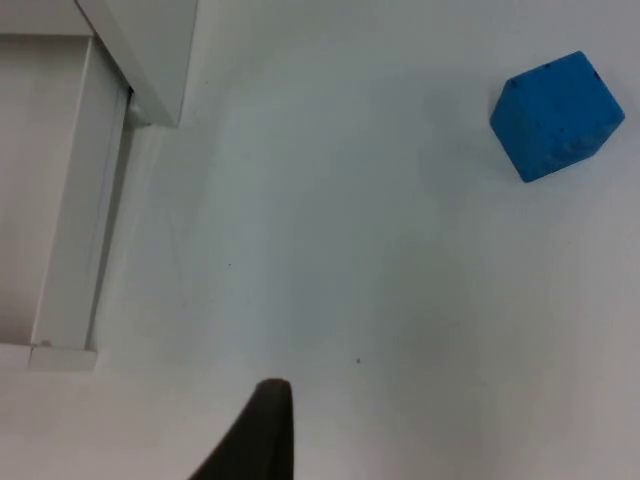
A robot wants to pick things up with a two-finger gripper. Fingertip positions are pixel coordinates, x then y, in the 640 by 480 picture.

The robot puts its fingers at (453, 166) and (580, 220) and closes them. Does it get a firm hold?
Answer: No

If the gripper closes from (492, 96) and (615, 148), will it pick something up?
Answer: Yes

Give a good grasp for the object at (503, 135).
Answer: [[494, 88], [610, 163]]

